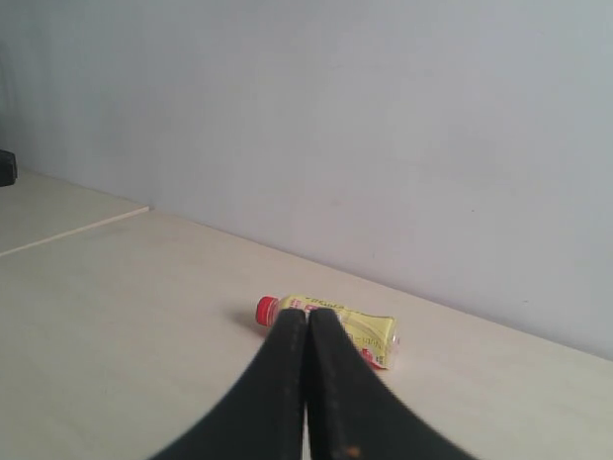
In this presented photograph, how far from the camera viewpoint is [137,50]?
3.347 ft

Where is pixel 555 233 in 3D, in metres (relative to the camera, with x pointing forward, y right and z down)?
(0.708, 0.357, 0.005)

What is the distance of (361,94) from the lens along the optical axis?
2.594ft

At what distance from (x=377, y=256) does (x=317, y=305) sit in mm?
241

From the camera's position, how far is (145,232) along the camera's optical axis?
1.051 metres

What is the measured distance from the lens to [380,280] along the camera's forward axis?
900 mm

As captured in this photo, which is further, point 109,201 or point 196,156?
point 109,201

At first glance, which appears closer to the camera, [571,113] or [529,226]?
[571,113]

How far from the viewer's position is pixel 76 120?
3.998ft

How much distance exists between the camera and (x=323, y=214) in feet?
3.009

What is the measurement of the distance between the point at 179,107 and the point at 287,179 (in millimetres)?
291

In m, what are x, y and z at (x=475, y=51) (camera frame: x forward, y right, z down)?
(0.679, 0.236, -0.250)

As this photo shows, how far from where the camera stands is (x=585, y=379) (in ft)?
2.169

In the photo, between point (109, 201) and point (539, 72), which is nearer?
point (539, 72)

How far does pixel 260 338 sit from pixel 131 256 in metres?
0.368

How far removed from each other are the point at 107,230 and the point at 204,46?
1.447 ft

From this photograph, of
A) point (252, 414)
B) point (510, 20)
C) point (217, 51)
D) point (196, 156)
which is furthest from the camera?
point (196, 156)

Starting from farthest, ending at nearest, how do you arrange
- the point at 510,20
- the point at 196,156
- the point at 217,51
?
1. the point at 196,156
2. the point at 217,51
3. the point at 510,20

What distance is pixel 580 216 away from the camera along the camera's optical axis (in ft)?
2.237

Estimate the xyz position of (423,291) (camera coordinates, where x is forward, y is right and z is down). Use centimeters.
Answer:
(85.7, 20.4, 10.6)

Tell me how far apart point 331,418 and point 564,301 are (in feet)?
2.511

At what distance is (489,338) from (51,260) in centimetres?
77.0

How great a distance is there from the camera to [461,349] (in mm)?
709
